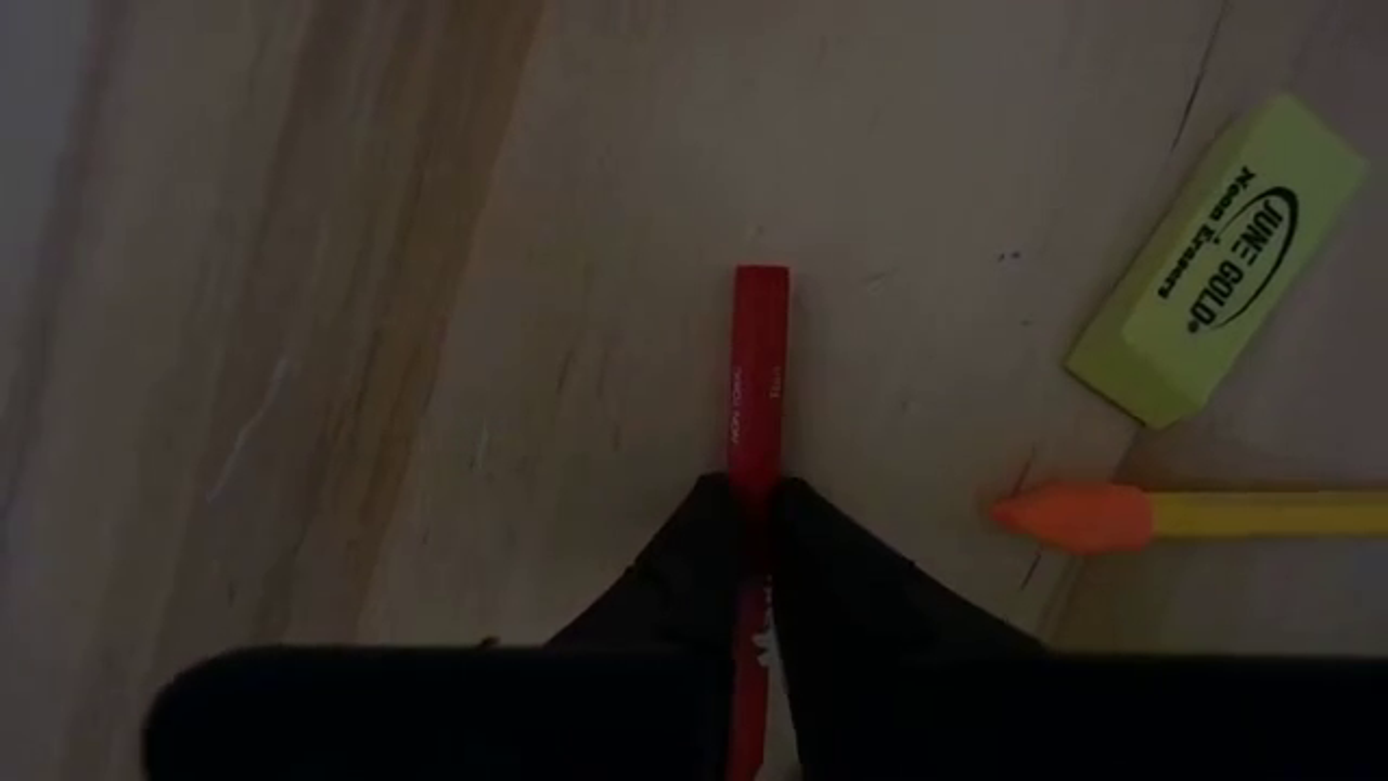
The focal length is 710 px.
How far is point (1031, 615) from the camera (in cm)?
10.8
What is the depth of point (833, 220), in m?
0.093
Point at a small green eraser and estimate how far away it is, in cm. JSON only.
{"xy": [1226, 252], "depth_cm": 9.7}
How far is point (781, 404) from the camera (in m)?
0.096
